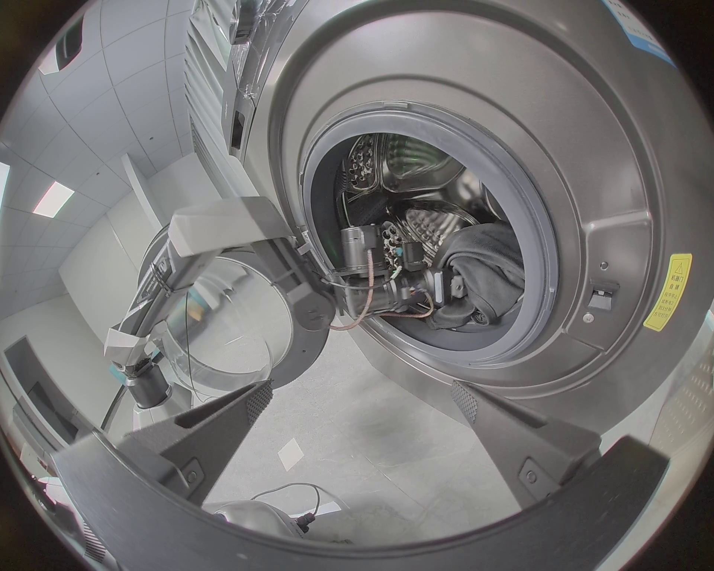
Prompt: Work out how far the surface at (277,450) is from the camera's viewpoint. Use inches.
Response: 20.7 in.

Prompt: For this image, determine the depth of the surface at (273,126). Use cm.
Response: 18.4 cm.

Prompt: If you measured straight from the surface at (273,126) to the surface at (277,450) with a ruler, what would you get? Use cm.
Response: 87.6 cm.

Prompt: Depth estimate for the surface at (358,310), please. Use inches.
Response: 10.0 in.

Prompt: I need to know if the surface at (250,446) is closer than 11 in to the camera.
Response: No.

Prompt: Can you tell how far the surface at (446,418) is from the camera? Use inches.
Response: 16.7 in.

